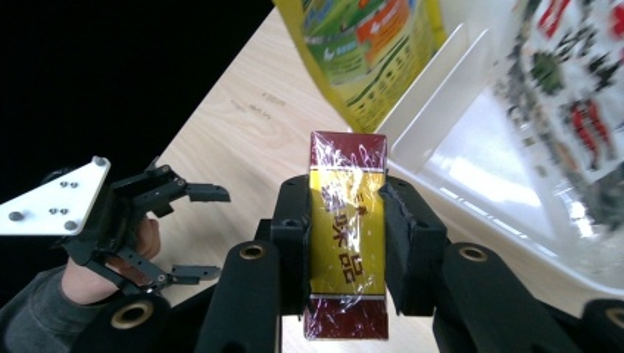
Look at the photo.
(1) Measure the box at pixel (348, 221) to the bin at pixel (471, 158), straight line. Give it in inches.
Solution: 9.0
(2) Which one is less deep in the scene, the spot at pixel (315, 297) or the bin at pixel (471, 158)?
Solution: spot at pixel (315, 297)
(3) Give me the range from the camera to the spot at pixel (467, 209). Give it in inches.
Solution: 10.0
